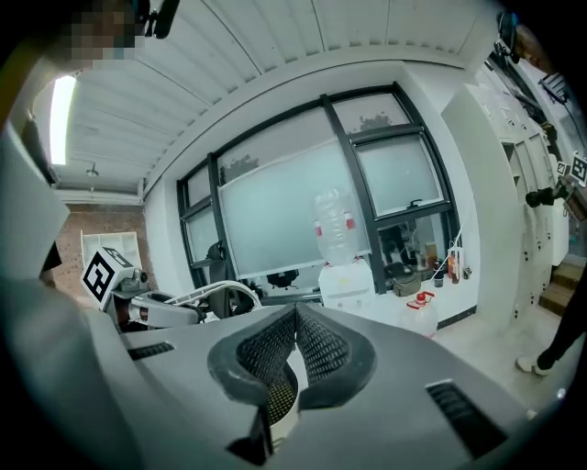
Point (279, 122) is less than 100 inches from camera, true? yes
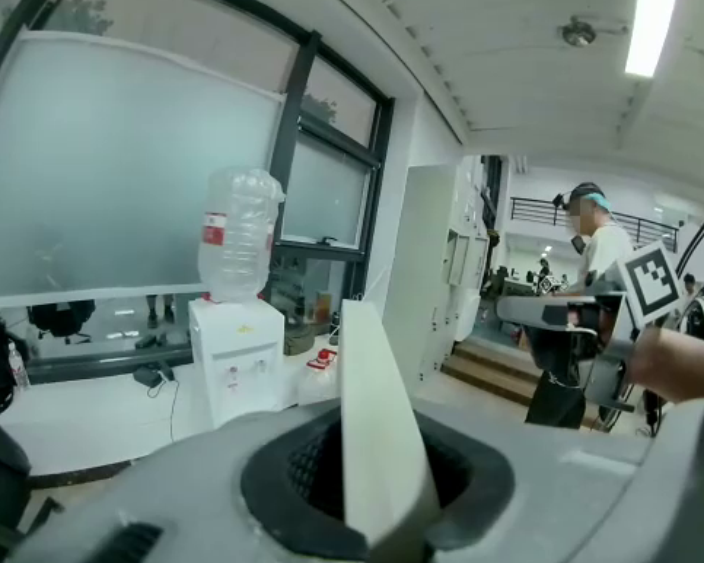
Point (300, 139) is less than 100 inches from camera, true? yes
